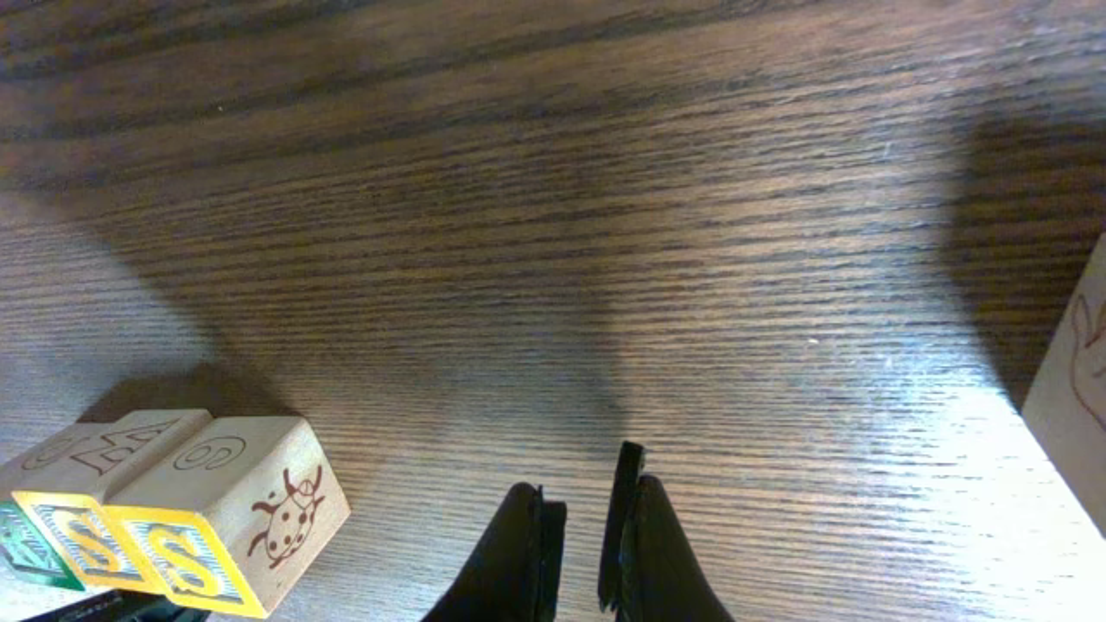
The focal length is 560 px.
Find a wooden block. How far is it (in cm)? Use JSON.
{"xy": [232, 512], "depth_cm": 11.3}
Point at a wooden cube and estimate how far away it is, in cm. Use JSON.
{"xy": [28, 553], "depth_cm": 13.9}
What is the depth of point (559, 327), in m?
0.100
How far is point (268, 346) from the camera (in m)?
0.125
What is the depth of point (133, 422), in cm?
14.5
